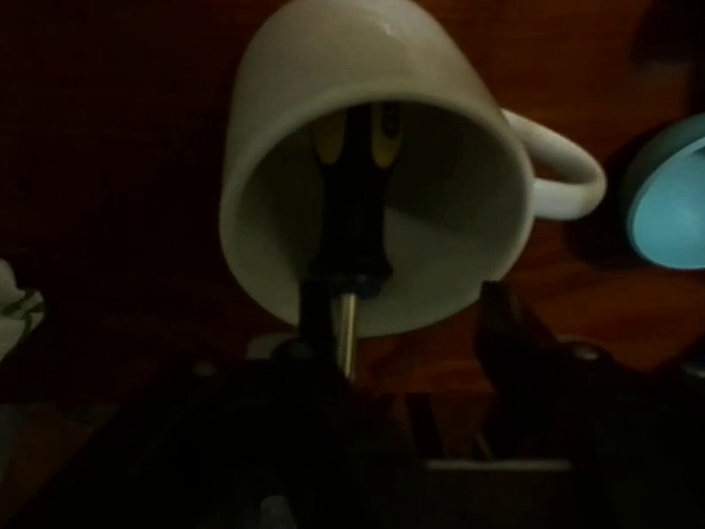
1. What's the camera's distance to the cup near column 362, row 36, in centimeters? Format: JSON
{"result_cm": 16.8}
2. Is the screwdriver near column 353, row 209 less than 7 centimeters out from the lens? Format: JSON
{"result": false}
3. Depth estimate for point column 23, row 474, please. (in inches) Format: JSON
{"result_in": 84.2}
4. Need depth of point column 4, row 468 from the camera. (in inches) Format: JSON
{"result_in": 42.1}
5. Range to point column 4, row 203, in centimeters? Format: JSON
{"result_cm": 25.9}
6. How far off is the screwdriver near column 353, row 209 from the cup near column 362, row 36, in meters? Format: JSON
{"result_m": 0.046}
